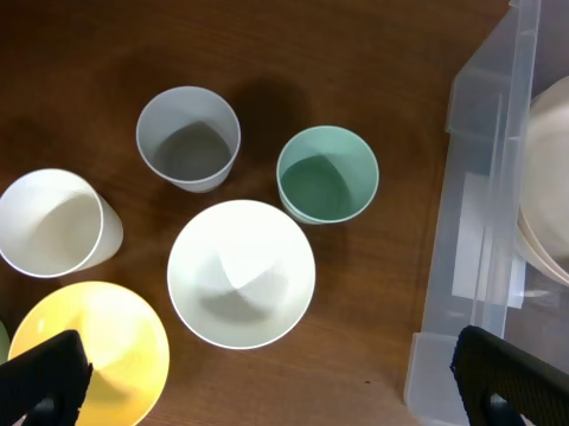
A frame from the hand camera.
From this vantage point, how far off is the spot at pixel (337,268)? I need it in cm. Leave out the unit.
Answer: 36.8
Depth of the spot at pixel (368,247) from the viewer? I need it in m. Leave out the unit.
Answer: 0.374
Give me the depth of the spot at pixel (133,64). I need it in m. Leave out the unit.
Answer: 0.383
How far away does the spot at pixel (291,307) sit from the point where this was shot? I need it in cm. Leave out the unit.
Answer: 33.1
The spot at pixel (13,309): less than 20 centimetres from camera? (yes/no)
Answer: No
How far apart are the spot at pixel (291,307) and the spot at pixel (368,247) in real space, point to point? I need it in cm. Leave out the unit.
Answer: 9.9
